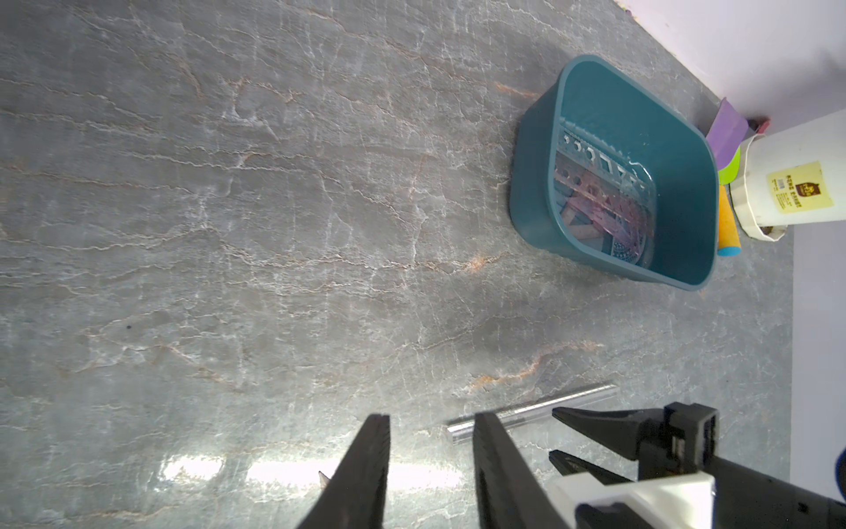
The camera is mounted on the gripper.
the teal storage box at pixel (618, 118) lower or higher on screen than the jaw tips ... higher
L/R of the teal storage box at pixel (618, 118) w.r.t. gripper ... right
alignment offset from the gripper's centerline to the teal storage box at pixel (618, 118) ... 8.0 in to the right, 2.8 in up
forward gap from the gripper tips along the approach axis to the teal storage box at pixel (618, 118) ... 11.1 in
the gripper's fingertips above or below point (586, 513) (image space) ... above
